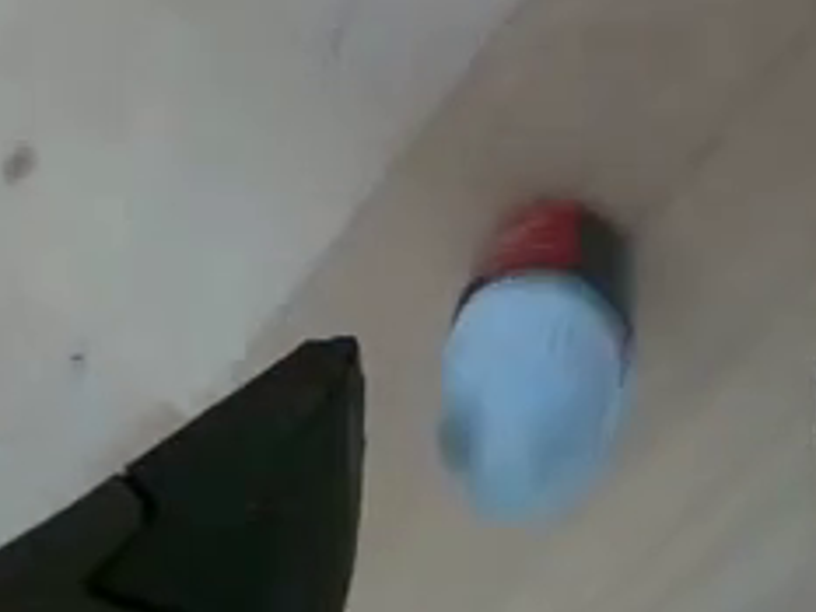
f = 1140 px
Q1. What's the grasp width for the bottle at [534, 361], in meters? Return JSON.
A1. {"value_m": 0.018}

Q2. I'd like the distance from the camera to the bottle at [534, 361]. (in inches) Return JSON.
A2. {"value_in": 4.4}

